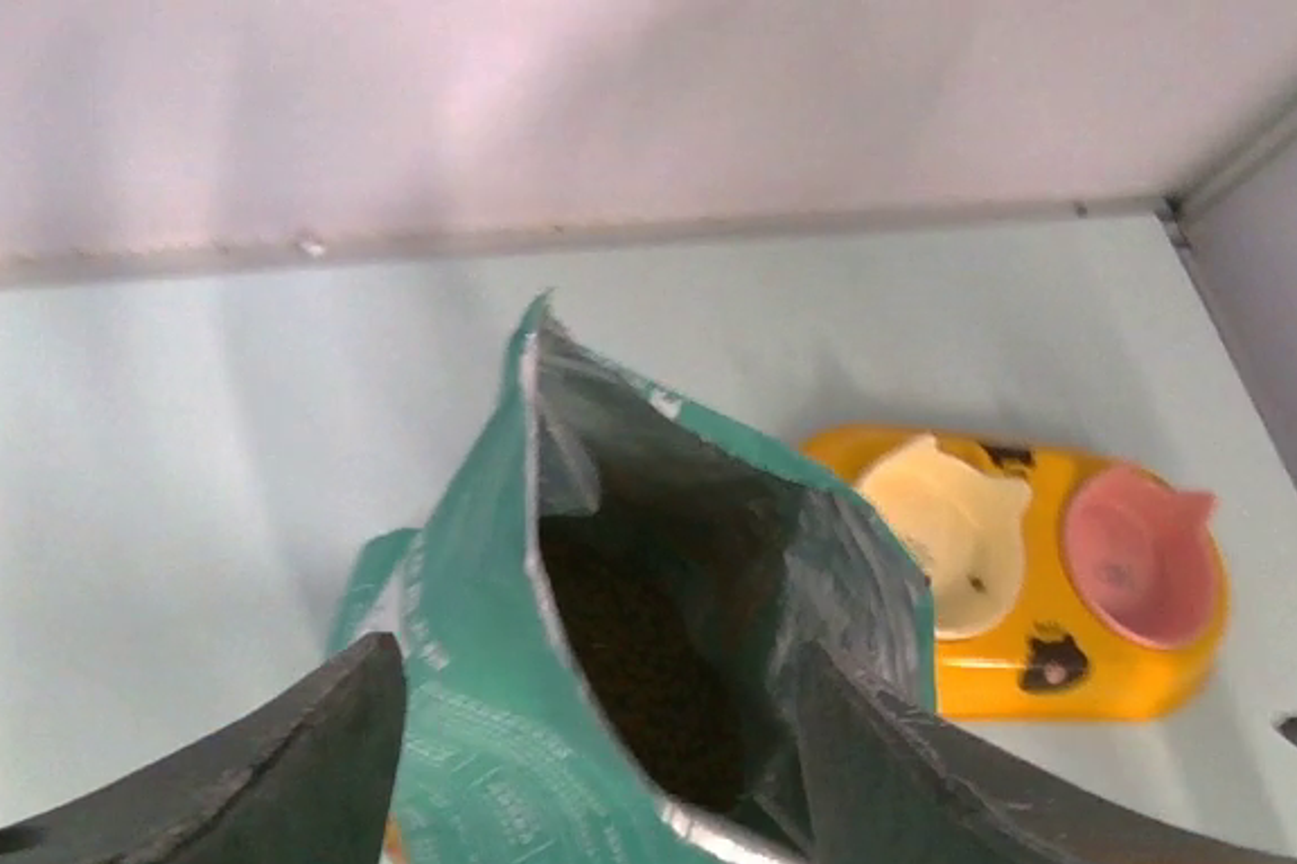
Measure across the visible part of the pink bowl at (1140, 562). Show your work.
True size ≈ 12.6 cm
Edge pixels: (1140, 472), (1140, 641)
Size in the image = 641 - 472 = 169 px
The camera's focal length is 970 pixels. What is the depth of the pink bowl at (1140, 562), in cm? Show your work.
Depth = focal length · true size / size in the image = 970 · 12.6 / 169 = 72.3 cm
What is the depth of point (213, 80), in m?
0.52
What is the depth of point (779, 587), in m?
0.28
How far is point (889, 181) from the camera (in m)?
0.78
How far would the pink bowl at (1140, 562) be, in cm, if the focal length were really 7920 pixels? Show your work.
Depth = focal length · true size / size in the image = 7920 · 12.6 / 169 = 590.5 cm
